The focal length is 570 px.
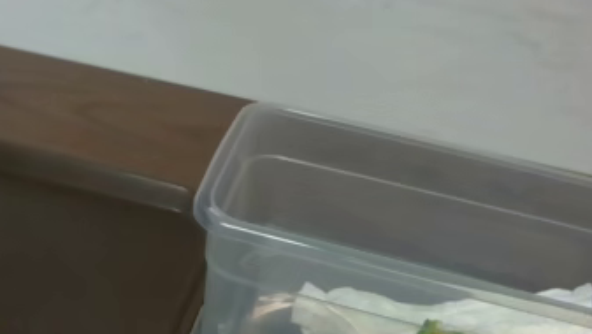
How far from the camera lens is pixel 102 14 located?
59.8cm

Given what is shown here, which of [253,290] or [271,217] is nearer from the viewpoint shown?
[253,290]

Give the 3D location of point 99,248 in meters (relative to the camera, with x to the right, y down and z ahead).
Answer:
(-0.126, 0.053, 0.361)

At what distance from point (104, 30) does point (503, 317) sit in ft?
1.623

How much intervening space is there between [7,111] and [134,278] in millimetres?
249

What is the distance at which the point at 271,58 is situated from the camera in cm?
60.0

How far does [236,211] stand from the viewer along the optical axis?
1.005 ft

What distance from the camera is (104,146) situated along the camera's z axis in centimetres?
47.7

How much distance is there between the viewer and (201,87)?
0.624 metres

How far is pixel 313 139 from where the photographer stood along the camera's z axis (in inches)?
13.83

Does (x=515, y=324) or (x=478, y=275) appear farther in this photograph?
(x=478, y=275)

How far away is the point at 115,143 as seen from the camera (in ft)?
1.596

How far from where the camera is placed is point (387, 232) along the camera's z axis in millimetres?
388

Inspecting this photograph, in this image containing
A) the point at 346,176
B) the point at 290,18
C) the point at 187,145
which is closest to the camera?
the point at 346,176

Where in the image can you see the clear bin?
[252, 203]

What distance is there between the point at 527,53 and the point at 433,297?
0.394m

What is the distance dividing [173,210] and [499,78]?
0.362 m

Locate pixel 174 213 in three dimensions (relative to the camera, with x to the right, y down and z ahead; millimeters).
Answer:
(-88, 34, 410)
